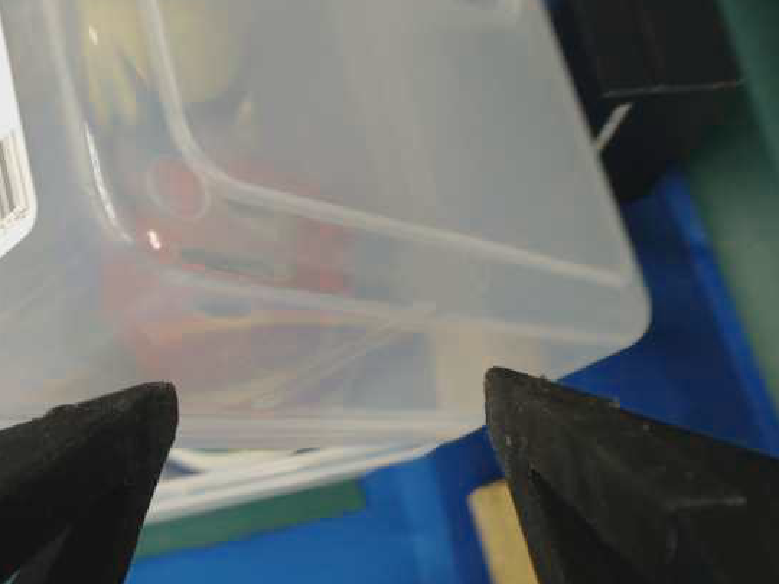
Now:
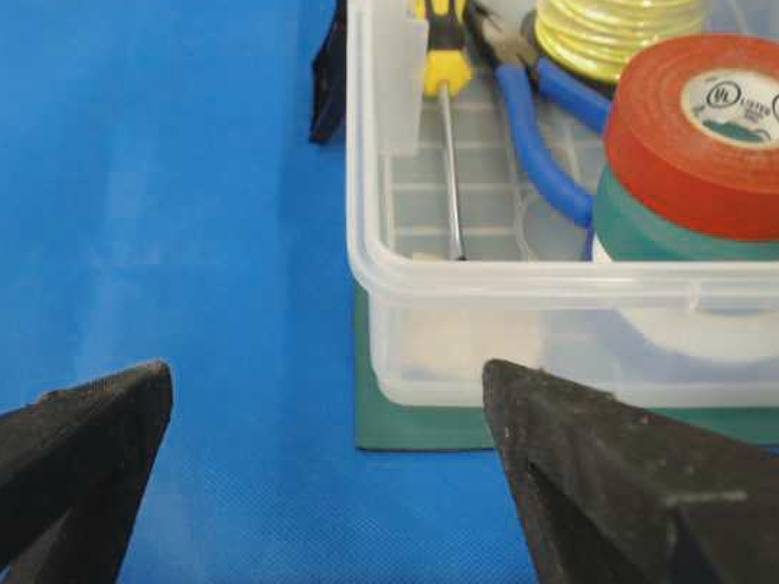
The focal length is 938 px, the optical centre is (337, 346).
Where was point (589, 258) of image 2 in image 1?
hidden
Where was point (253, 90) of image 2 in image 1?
out of view
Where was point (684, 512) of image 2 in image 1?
on the gripper
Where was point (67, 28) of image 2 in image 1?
out of view
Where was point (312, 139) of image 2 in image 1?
out of view
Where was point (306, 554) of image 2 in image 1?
out of view
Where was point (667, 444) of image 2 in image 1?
on the gripper
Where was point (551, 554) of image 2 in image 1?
on the gripper
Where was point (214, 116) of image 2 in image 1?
out of view
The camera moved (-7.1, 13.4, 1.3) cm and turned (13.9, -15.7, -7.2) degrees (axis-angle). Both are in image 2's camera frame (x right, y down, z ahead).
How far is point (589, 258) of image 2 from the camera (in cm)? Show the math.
Same point in image 1: hidden, so can't triangulate
Depth ~ 32.9 cm
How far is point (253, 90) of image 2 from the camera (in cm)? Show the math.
Same point in image 1: out of view, so can't triangulate
Depth ~ 40.5 cm
